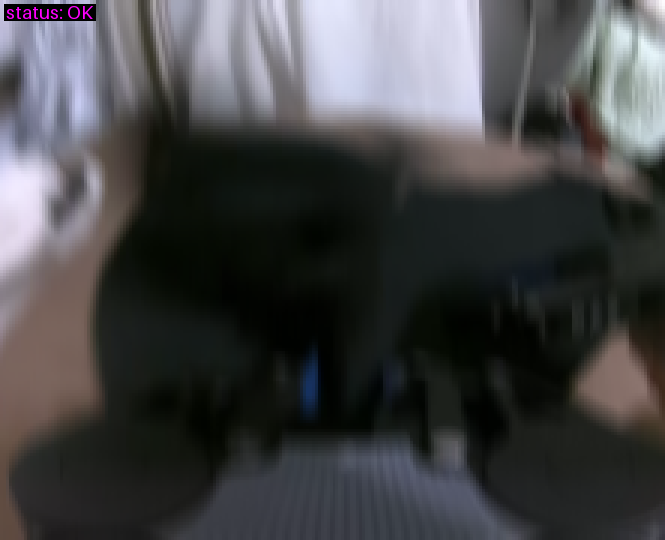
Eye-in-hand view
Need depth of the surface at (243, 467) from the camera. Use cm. 6.0
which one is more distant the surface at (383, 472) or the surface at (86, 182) surface at (86, 182)
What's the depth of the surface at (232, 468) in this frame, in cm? 5.9
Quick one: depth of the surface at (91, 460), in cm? 5.2
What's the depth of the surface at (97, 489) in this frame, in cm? 4.5
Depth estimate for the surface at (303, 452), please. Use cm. 6.5
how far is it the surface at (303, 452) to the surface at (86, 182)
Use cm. 54.7
